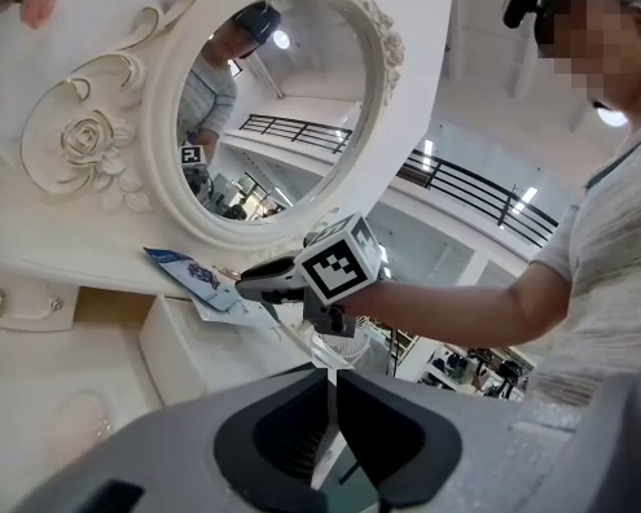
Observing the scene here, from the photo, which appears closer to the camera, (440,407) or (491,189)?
(440,407)

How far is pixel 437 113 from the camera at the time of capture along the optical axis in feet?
10.26

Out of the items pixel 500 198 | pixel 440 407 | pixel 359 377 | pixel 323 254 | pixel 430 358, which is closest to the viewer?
pixel 440 407

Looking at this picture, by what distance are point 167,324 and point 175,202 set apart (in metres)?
0.19

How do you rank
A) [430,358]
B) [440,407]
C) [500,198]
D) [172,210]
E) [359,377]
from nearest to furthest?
[440,407], [359,377], [172,210], [430,358], [500,198]

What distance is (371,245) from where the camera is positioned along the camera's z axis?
22.1 cm

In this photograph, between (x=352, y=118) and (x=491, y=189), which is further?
(x=352, y=118)

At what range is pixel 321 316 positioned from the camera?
0.23 meters

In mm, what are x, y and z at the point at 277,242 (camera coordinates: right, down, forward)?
(-109, -35, 499)

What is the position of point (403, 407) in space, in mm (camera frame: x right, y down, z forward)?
(30, 55, 56)

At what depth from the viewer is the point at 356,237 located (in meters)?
0.20

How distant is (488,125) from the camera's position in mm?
2590

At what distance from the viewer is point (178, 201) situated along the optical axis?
0.878 feet

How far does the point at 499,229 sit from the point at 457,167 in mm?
1350

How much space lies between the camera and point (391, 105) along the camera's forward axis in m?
0.53

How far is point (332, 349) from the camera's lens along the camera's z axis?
0.54 m

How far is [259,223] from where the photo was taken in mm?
472

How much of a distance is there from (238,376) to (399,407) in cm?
19.7

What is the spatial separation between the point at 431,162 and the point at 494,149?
1.38 metres

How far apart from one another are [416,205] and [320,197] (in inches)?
104.01

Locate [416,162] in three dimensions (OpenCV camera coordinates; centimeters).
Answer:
(168.7, -172.0, 313.6)

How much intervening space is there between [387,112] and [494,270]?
2821 mm
